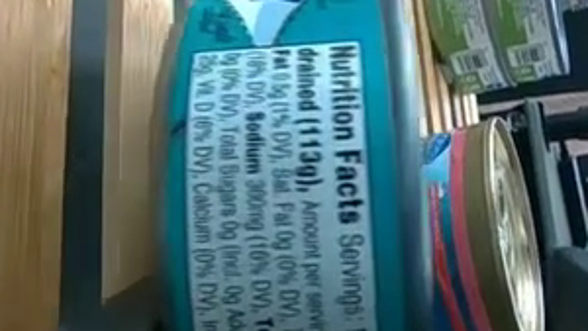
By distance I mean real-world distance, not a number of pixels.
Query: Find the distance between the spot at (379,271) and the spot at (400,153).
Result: 1.4 cm.
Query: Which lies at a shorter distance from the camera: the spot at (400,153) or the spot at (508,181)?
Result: The spot at (400,153).
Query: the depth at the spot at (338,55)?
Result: 8.4 cm.
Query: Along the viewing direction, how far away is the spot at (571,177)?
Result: 116.1 cm.
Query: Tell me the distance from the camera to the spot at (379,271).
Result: 7.6 cm.
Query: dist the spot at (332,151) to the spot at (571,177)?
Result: 120.1 cm.
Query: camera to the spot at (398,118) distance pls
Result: 7.9 cm.
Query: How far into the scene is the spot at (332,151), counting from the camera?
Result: 7.8 cm.
